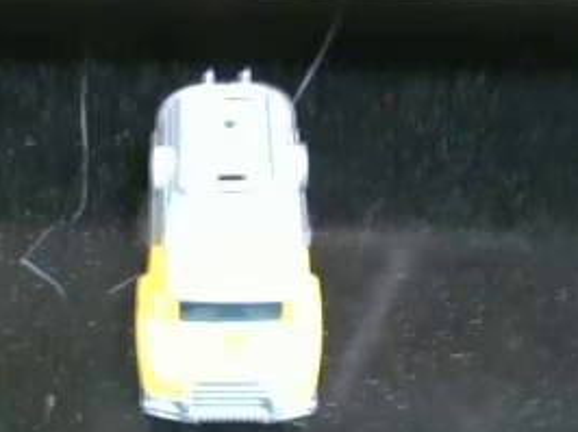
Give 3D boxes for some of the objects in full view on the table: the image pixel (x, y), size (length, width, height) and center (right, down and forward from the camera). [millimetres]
- yellow white toy car: [229, 315], [97, 55, 71], [-21, 18, 235] mm

